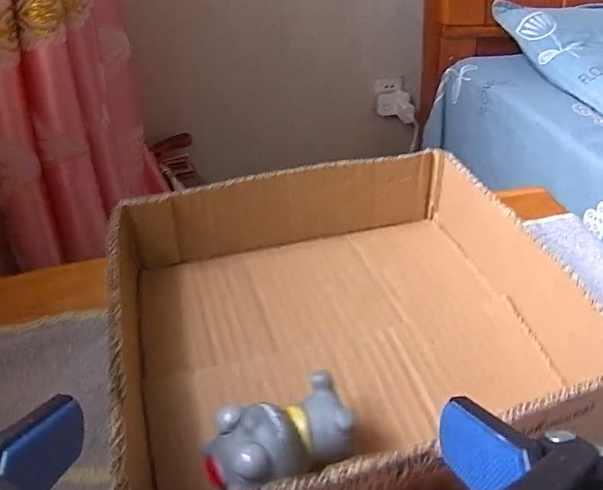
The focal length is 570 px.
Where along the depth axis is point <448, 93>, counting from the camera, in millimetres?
1238 millimetres.
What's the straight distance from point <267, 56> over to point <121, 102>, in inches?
18.7 inches.
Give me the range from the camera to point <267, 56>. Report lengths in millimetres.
1293 millimetres.
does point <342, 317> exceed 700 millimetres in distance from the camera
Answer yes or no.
No.
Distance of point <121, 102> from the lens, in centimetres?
92.6 centimetres.
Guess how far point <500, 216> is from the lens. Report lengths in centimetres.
36.3 centimetres.
